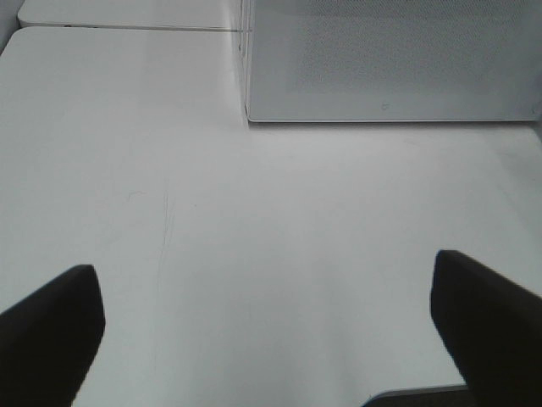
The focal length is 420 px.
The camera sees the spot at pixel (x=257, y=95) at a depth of 51.3 centimeters.
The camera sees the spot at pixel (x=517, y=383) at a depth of 8.6 centimeters.
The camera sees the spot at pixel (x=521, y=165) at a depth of 55.2 centimeters.
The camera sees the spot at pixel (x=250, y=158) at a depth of 52.2 centimeters.
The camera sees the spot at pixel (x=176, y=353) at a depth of 36.4 centimeters.
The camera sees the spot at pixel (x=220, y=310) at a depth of 39.2 centimeters.
